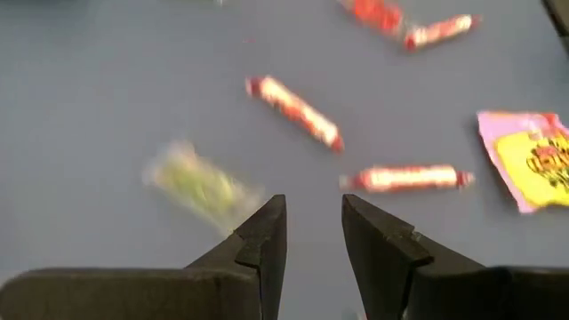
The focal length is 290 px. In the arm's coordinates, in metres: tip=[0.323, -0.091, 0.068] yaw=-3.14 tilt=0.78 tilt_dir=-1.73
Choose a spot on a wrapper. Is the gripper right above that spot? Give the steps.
Wrapper: at (196, 183)
Going straight down, the gripper lands at: (284, 242)
Gap right in the image ≈ -0.055 m
Gap up in the image ≈ 0.032 m
Image right, in the arm's axes = (cos(yaw), sin(yaw)) = (cos(-3.14), sin(-3.14)) = (-1.000, -0.002)
Image up, in the arm's axes = (-sin(yaw), cos(yaw)) = (0.002, -1.000)
Move = gap right × image right + gap up × image up = -0.055 × (-1.000, -0.002) + 0.032 × (0.002, -1.000) = (0.055, -0.032) m
Goal = tip + move = (0.323, -0.091) + (0.055, -0.032) = (0.378, -0.123) m
Distance to move = √(0.055² + (-0.032)²) = 0.064 m
Lined up (within 0.02 m)? 0.064 ≥ 0.02, so no
